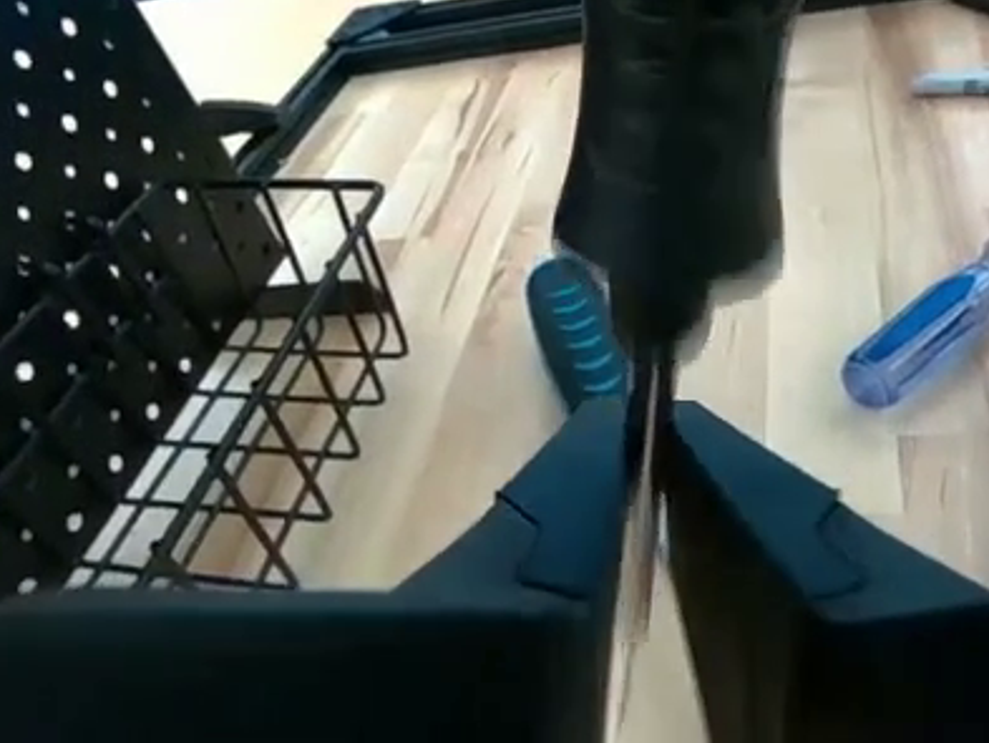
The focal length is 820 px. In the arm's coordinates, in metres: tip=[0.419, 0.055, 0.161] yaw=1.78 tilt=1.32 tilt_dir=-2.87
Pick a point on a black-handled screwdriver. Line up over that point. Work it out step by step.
Black-handled screwdriver: at (675, 64)
Spot straight below the gripper: (644, 439)
Gap right in the image ≈ 0.013 m
Gap up in the image ≈ -0.004 m
Image right, in the arm's axes = (cos(yaw), sin(yaw)) = (cos(1.78), sin(1.78)) = (-0.208, 0.978)
Image up, in the arm's axes = (-sin(yaw), cos(yaw)) = (-0.978, -0.208)
Move = gap right × image right + gap up × image up = 0.013 × (-0.208, 0.978) + (-0.004) × (-0.978, -0.208) = (0.001, 0.014) m
Target = tip + move = (0.419, 0.055) + (0.001, 0.014) = (0.420, 0.069) m
Length of the move = √(0.001² + 0.014²) = 0.014 m
Lined up already (within 0.02 m)? 0.014 < 0.02, so yes
